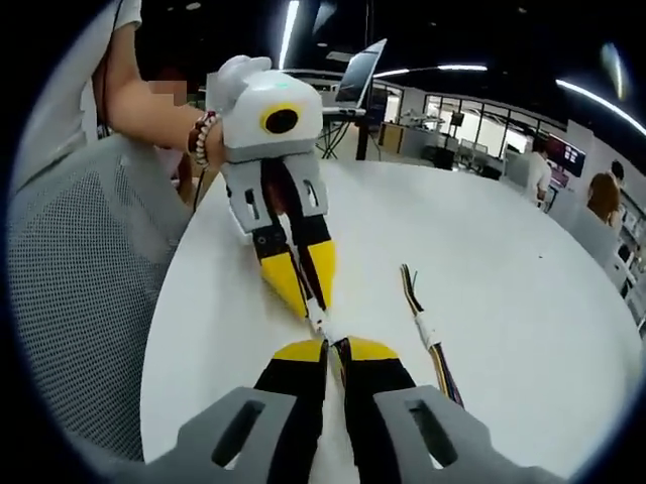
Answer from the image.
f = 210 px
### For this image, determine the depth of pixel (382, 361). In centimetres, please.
I'd estimate 8.2 centimetres.

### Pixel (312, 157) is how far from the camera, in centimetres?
17.5 centimetres or so.

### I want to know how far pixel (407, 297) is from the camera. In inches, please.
Looks like 7.5 inches.

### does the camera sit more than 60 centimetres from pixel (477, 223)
no

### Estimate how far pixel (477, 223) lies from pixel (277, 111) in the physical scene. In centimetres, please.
The distance is about 39.8 centimetres.

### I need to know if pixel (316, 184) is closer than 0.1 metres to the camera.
no

